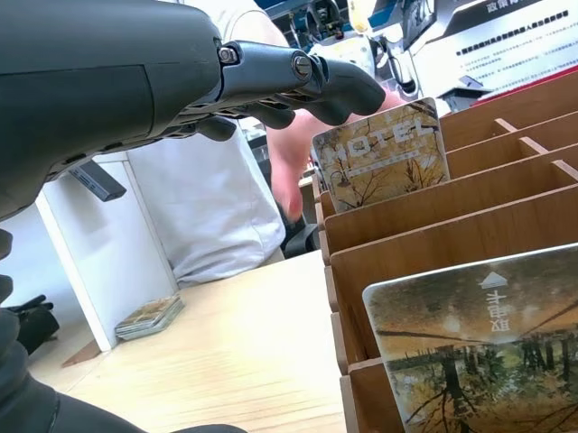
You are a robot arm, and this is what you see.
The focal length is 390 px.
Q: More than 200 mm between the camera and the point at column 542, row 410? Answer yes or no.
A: no
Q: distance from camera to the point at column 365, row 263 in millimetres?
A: 153 mm from the camera.
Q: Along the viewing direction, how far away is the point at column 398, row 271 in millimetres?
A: That's 154 mm.
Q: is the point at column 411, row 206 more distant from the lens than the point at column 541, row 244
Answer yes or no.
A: yes
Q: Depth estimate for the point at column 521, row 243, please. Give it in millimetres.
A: The depth is 148 mm.
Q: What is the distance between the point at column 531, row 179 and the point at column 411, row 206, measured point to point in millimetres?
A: ~49 mm
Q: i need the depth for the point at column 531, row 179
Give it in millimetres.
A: 165 mm.
